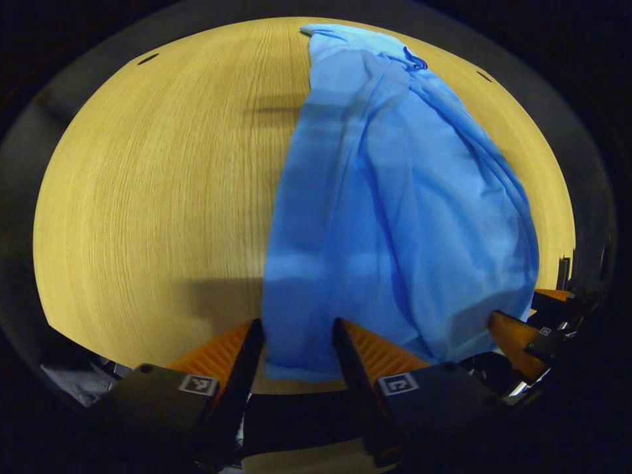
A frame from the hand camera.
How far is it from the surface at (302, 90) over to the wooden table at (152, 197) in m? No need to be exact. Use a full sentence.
A straight line from the surface at (302, 90) to the wooden table at (152, 197) would be 0.17 metres long.
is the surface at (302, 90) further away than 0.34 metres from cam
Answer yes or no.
No.
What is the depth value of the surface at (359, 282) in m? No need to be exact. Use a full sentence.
Looking through the camera, the surface at (359, 282) is about 0.14 metres away.
